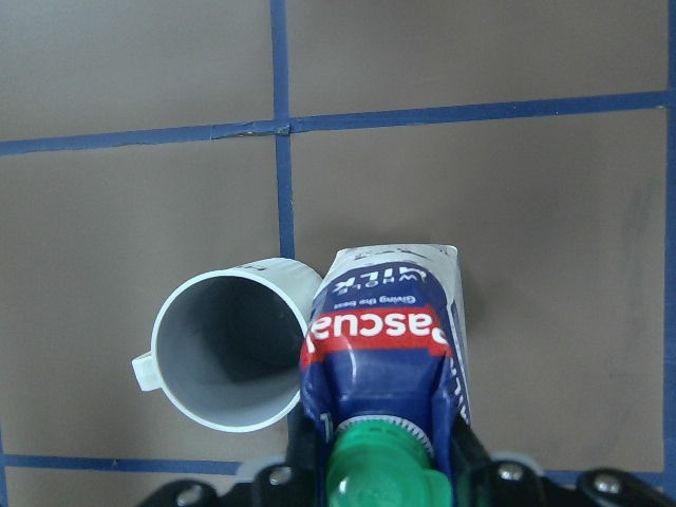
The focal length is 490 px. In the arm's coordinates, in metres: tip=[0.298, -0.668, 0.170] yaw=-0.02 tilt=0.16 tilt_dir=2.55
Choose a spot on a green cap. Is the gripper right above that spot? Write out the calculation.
Green cap: at (378, 464)
Spot straight below the gripper: (376, 431)
Offset right in the picture ≈ 0.003 m
Offset up in the picture ≈ 0.003 m
Picture right, in the arm's axes = (cos(yaw), sin(yaw)) = (cos(-0.02), sin(-0.02)) = (1.000, -0.020)
Picture up, in the arm's axes = (-sin(yaw), cos(yaw)) = (0.020, 1.000)
Move = offset right × picture right + offset up × picture up = 0.003 × (1.000, -0.020) + 0.003 × (0.020, 1.000) = (0.003, 0.003) m
Goal = tip + move = (0.298, -0.668) + (0.003, 0.003) = (0.301, -0.665) m
Distance to move = √(0.003² + 0.003²) = 0.004 m
Lined up (within 0.02 m)? 0.004 < 0.02, so yes
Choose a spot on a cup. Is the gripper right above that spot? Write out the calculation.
Cup: at (228, 332)
Spot straight below the gripper: (376, 431)
Offset right in the picture ≈ -0.110 m
Offset up in the picture ≈ 0.005 m
Picture right, in the arm's axes = (cos(yaw), sin(yaw)) = (cos(-0.02), sin(-0.02)) = (1.000, -0.020)
Picture up, in the arm's axes = (-sin(yaw), cos(yaw)) = (0.020, 1.000)
Move = offset right × picture right + offset up × picture up = -0.110 × (1.000, -0.020) + 0.005 × (0.020, 1.000) = (-0.110, 0.007) m
Goal = tip + move = (0.298, -0.668) + (-0.110, 0.007) = (0.188, -0.661) m
Distance to move = √((-0.110)² + 0.007²) = 0.110 m
Lined up (within 0.02 m)? 0.110 ≥ 0.02, so no
